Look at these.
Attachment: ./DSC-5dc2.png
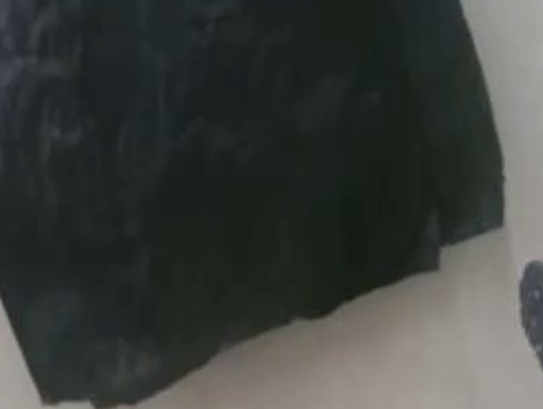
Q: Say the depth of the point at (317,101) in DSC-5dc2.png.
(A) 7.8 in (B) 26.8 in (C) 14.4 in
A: (C)
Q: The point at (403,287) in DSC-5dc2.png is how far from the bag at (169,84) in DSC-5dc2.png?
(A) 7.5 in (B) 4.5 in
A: (A)
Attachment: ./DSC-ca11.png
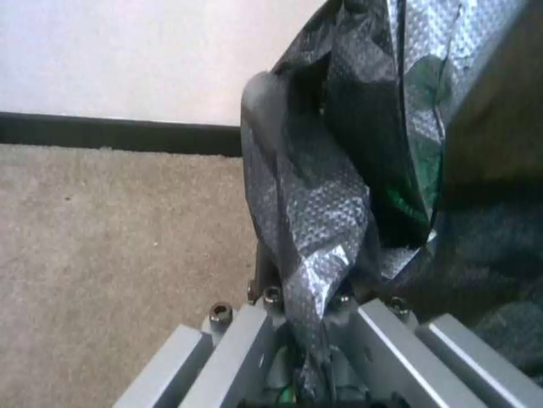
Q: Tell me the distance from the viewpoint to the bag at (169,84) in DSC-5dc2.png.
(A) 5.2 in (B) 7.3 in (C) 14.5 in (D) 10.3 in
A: (C)
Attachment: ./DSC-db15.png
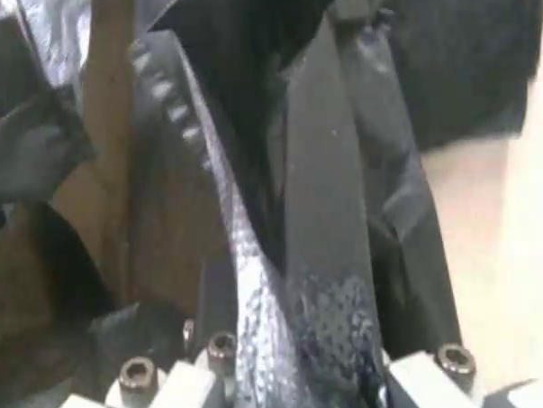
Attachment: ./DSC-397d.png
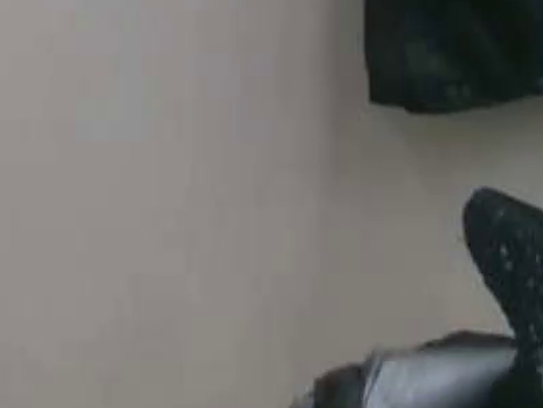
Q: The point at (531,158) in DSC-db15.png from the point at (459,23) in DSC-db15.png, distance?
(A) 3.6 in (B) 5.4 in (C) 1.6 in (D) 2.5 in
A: (B)
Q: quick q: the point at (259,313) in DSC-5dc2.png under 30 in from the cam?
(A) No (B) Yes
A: (B)
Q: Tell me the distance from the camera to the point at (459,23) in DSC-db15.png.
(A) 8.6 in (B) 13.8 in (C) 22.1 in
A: (B)
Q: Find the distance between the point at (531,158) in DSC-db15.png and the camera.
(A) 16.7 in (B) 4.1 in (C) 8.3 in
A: (A)
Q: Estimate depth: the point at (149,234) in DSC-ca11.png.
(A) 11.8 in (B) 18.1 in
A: (B)
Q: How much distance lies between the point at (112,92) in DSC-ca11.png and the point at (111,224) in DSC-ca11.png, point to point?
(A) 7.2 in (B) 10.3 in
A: (A)
